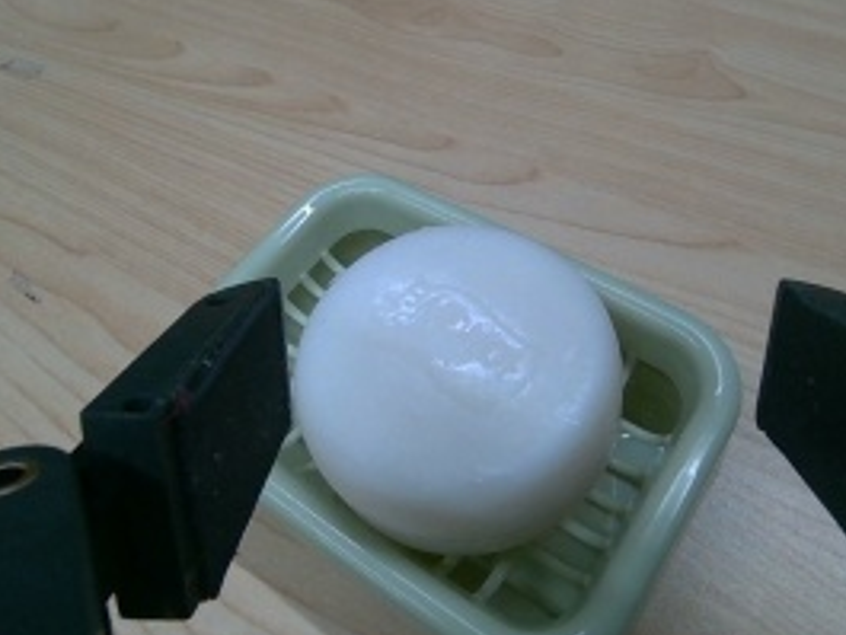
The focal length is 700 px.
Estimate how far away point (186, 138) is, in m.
0.26
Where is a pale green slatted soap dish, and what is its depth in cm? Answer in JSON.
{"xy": [531, 607], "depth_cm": 13.3}
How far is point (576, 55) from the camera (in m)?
0.26
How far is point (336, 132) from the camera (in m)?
0.25
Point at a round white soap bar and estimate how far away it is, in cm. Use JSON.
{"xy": [458, 387], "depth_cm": 12.8}
